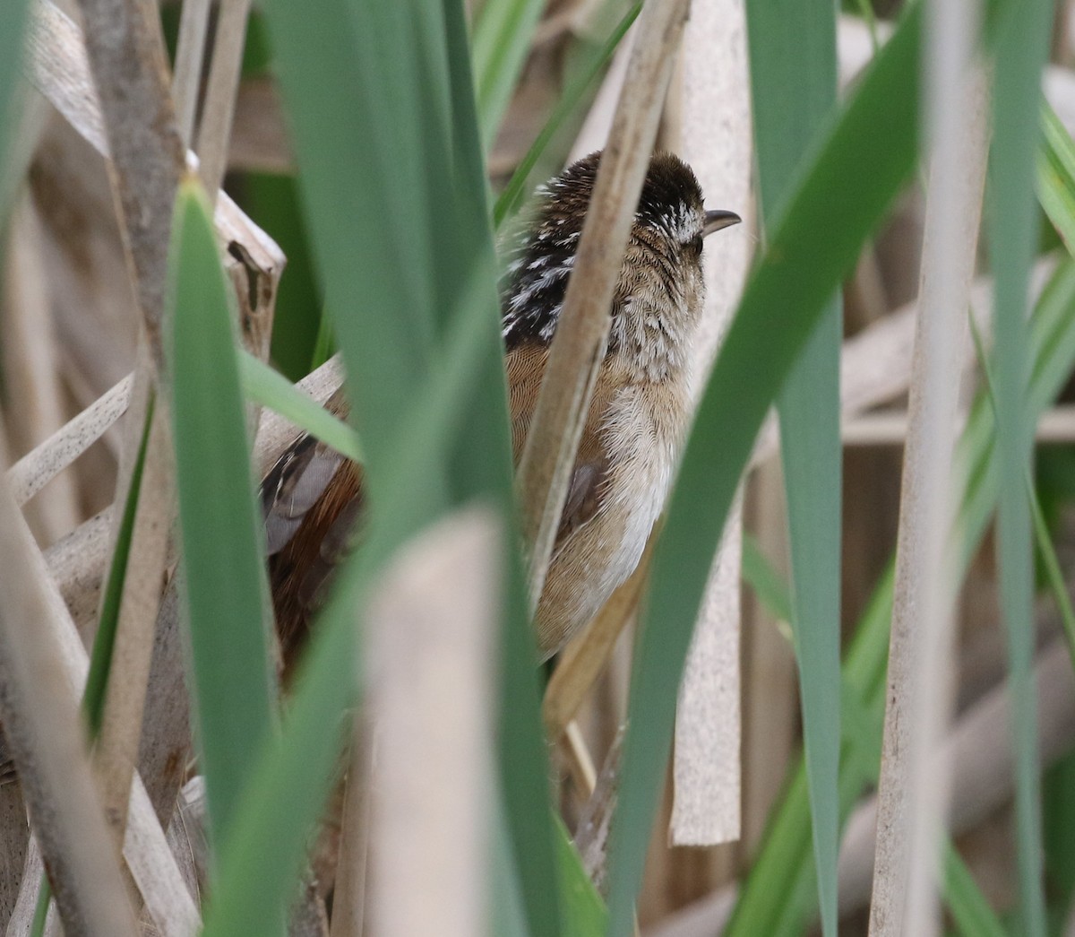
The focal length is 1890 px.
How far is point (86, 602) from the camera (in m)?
0.41
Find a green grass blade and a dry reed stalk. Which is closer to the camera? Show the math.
Green grass blade: at (217, 520), depth ≈ 26.8 cm
Dry reed stalk: at (136, 626), depth ≈ 32.1 cm
Compare the depths: 26.8 < 32.1
Closer to the camera: green grass blade
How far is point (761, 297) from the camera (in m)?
0.27
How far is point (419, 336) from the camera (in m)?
0.27
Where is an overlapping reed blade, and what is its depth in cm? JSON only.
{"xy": [928, 489], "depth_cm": 29.4}
